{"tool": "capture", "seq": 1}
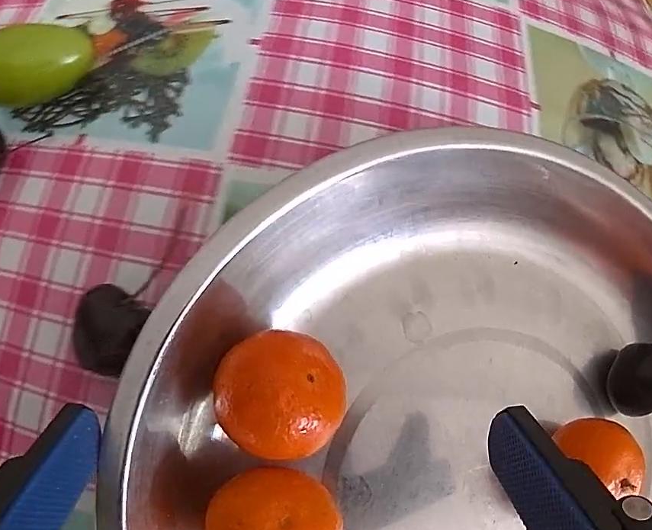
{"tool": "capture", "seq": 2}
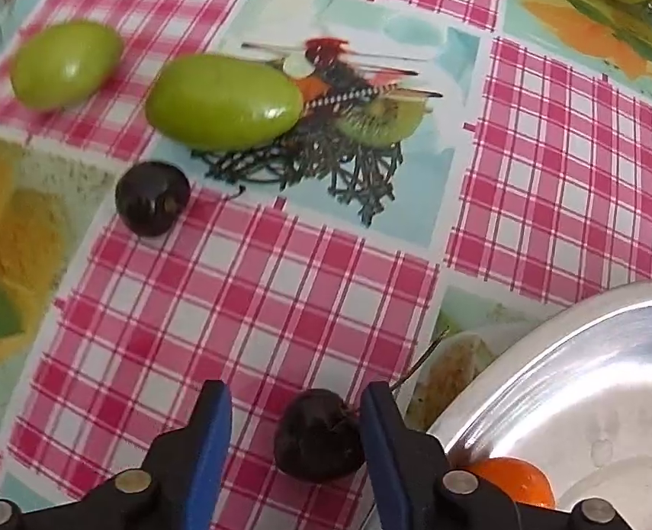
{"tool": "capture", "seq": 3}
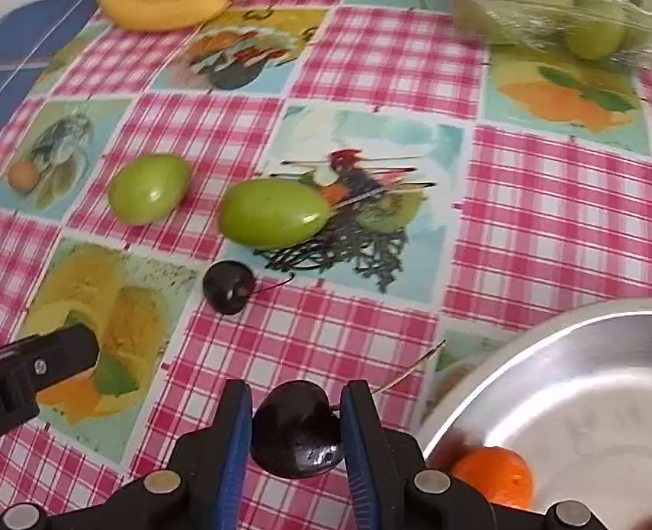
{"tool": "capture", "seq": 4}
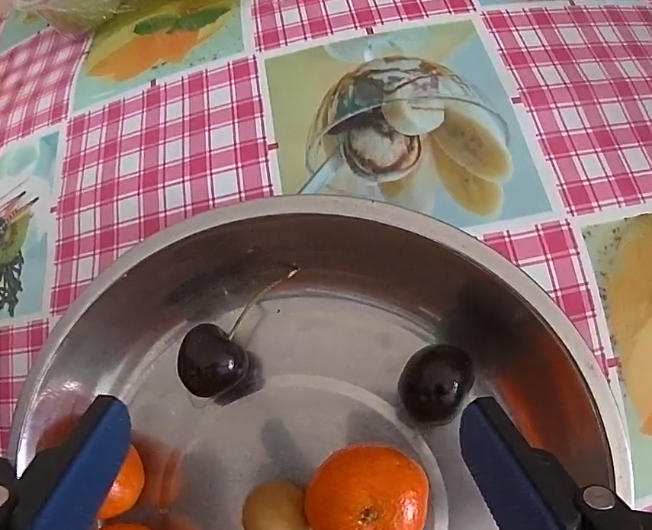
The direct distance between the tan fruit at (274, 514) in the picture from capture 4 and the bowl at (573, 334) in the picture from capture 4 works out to 4.6 inches.
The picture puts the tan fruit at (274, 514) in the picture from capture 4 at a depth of 5.7 inches.
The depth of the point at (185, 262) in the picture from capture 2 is 6.3 inches.
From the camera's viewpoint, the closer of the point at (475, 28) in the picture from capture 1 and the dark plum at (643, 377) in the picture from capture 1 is the dark plum at (643, 377) in the picture from capture 1.
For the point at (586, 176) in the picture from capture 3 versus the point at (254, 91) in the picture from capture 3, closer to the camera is the point at (586, 176) in the picture from capture 3.
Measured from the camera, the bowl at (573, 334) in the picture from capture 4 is 5.3 inches away.
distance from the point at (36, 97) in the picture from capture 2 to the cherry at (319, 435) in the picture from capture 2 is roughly 6.7 inches
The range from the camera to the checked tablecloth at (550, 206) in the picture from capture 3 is 9.2 inches.
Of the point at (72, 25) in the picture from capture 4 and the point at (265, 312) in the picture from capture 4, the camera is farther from the point at (72, 25) in the picture from capture 4.
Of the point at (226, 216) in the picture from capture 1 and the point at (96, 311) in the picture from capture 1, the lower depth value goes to the point at (96, 311) in the picture from capture 1.
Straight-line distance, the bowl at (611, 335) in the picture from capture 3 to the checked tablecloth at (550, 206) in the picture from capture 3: 3.4 inches.
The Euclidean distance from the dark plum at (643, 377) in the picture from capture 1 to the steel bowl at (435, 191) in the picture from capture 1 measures 4.2 inches.
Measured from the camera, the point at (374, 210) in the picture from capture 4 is 6.3 inches away.
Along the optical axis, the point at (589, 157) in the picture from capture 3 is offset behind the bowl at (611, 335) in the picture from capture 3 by 2.6 inches.
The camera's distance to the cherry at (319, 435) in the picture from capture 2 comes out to 4.9 inches.
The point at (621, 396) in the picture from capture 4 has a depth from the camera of 6.0 inches.
